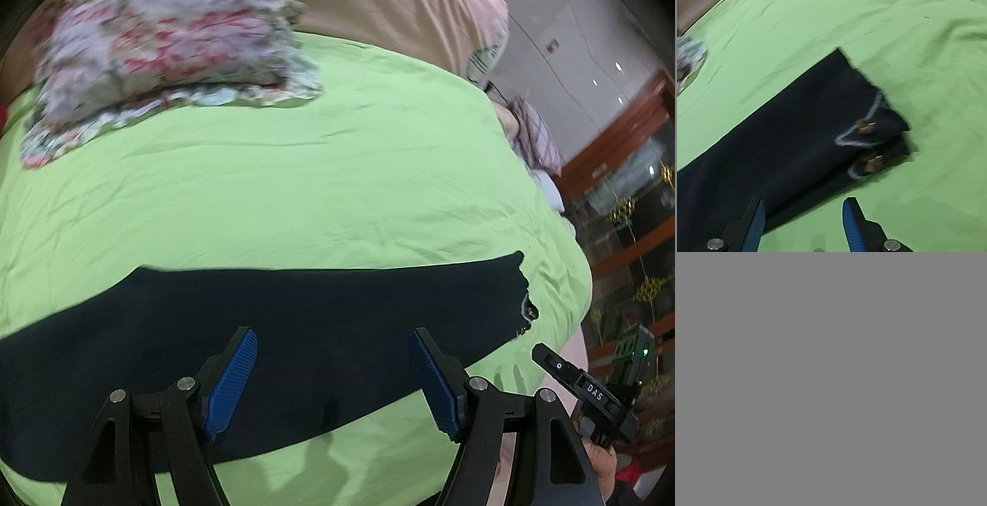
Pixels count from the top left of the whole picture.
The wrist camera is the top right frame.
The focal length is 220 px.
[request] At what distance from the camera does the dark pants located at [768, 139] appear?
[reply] That's 0.201 m.
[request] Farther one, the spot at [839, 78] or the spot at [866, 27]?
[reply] The spot at [866, 27], it's more distant.
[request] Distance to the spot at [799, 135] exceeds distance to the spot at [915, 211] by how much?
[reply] 0.048 m.
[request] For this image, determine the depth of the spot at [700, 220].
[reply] The depth is 0.205 m.
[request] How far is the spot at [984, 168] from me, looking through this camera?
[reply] Estimated at 0.136 m.
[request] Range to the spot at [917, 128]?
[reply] Close to 0.172 m.
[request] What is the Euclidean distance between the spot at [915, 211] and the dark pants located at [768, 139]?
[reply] Roughly 0.142 m.
